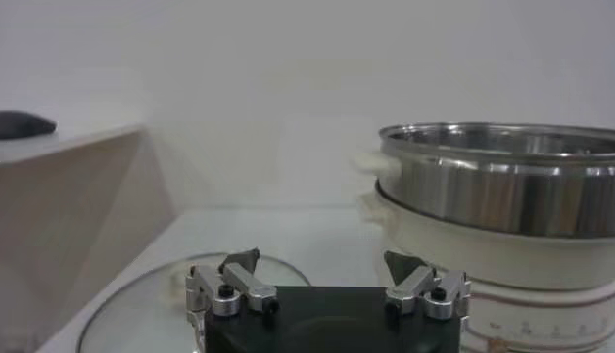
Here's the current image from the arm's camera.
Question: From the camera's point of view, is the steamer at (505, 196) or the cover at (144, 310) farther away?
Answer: cover

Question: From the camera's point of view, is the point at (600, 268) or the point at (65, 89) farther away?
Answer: point at (65, 89)

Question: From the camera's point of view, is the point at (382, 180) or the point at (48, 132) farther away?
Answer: point at (48, 132)

